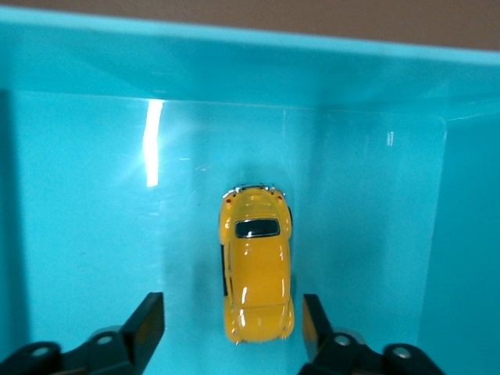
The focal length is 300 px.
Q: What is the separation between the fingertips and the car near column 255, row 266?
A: 0.024 meters
